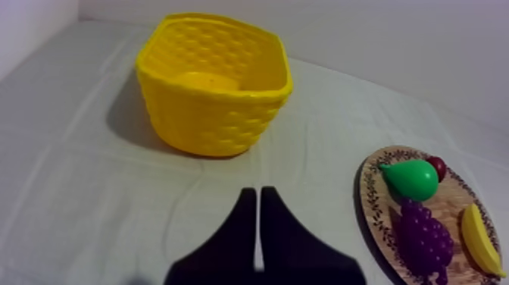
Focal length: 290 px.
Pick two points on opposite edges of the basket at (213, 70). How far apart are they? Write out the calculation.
Physical size ≈ 17.8 cm
Edges: (136, 62), (279, 108)
Apparent size = √((279 - 136)² + (108 - 62)²) = 150 px
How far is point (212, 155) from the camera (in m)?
0.384
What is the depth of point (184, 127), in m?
0.343
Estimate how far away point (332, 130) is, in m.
0.522
